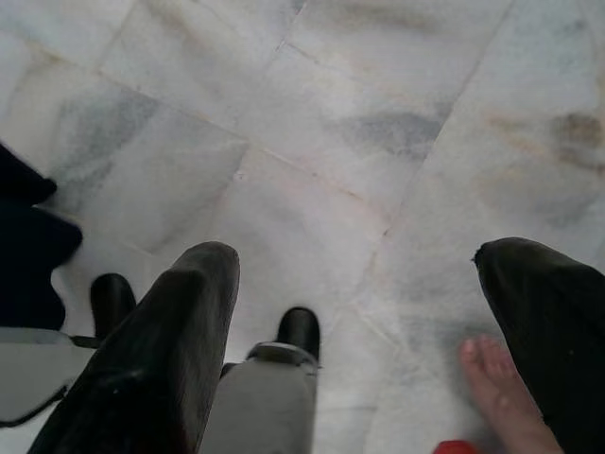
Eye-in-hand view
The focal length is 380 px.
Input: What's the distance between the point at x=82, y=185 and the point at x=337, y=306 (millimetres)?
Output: 477 millimetres
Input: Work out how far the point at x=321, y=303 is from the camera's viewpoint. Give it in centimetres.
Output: 61.8 centimetres
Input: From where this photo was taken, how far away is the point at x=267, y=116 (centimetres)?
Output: 65.2 centimetres
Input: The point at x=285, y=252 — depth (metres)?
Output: 0.629 metres
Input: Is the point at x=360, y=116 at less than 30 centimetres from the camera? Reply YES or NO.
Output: NO
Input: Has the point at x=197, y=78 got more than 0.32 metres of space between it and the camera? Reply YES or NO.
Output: YES
